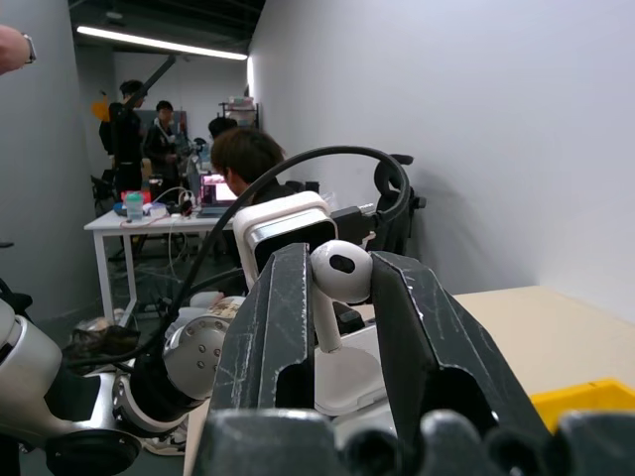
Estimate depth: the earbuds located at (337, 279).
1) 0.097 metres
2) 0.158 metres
1) 0.097 metres
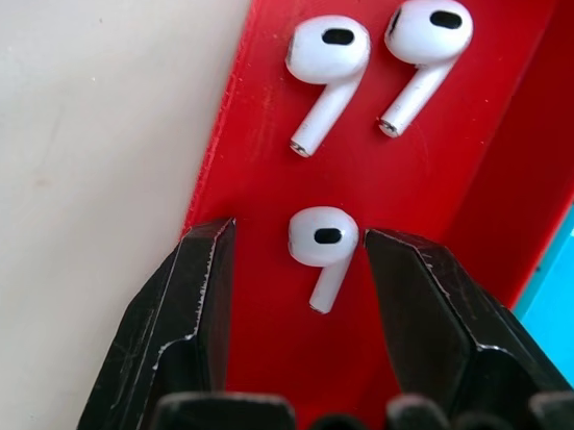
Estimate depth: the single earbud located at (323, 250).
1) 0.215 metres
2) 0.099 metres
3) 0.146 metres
2) 0.099 metres
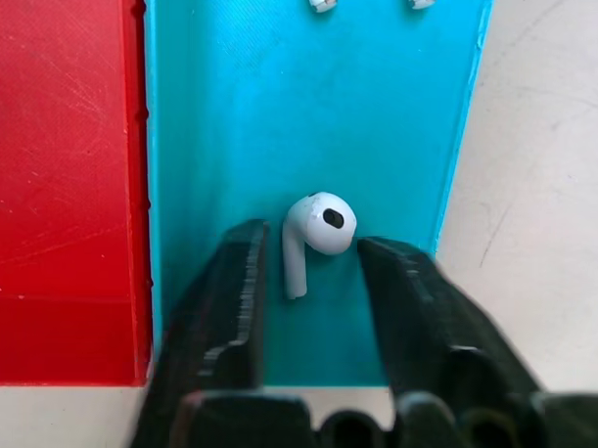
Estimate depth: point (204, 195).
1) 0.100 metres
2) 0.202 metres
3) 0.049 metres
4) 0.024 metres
1) 0.100 metres
